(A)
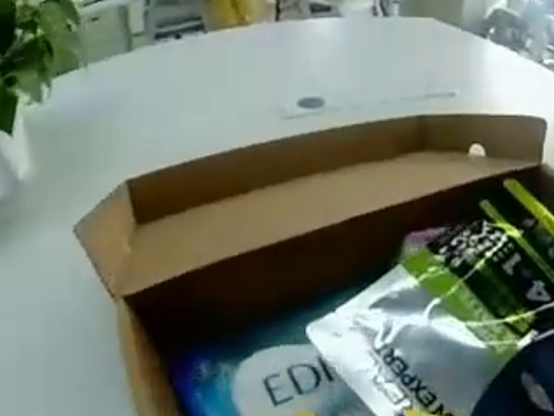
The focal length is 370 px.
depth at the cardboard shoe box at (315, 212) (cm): 21.5
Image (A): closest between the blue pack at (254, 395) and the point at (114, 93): blue pack at (254, 395)
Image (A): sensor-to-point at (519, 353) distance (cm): 13.6
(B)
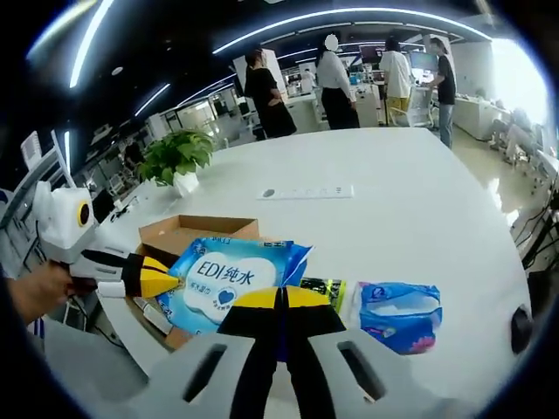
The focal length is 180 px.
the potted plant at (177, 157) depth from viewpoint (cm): 64.4
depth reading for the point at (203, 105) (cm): 511.3
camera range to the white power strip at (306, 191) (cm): 51.7
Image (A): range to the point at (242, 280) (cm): 18.4
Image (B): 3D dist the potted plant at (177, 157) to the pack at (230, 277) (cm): 66.6
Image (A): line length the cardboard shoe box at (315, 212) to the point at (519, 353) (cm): 13.7
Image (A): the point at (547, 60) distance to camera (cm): 291.3
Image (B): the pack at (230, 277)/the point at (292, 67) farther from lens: point at (292, 67)
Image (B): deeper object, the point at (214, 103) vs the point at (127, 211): point at (214, 103)
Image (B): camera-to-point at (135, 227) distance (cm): 69.8
